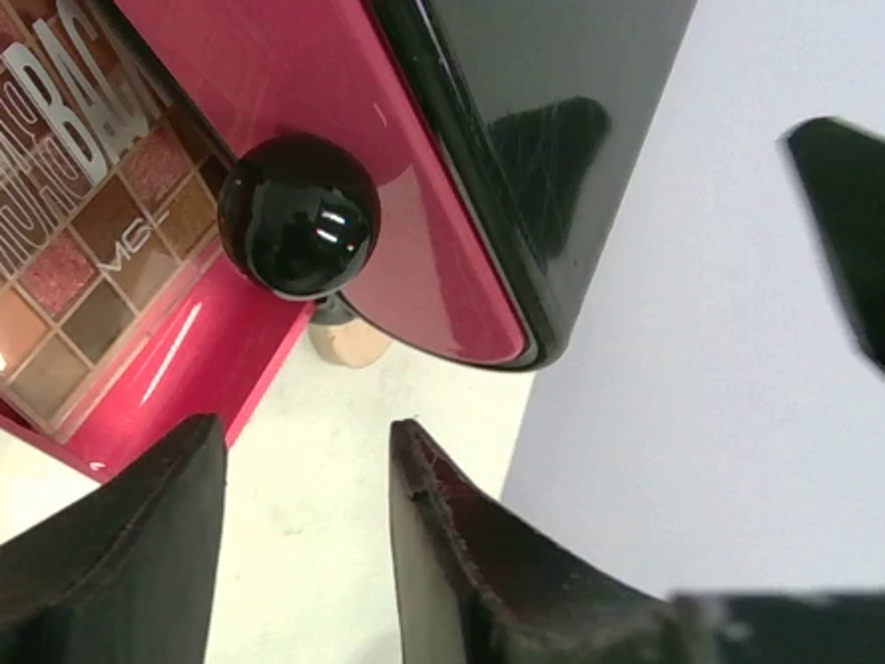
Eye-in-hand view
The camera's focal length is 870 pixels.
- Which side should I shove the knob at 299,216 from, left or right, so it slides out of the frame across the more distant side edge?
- Left.
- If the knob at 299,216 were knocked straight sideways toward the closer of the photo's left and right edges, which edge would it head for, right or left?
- Left.
